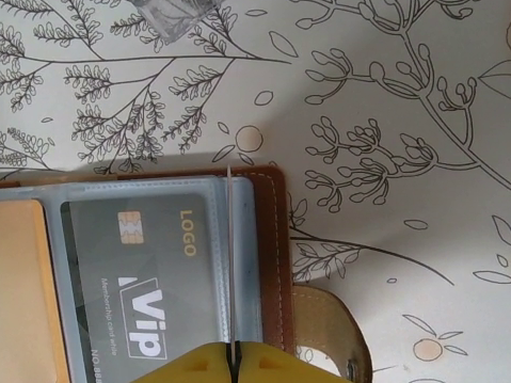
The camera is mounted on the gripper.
Question: Which gripper side, left or right, should face away from the orange credit card at pixel [6, 291] for a sideways push, as the camera sees it?
A: left
B: right
Answer: B

Question: A speaker who always confuses left and right asks for 'the left one' of the dark grey credit card at pixel [145, 282] and the orange credit card at pixel [6, 291] in this picture. Which do they actually want, the orange credit card at pixel [6, 291] or the dark grey credit card at pixel [145, 282]?
A: the orange credit card
B: the dark grey credit card
Answer: B

Question: If the camera had to face away from the dark grey credit card at pixel [145, 282], which way would it rotate, left or right?
A: right
B: left
Answer: A

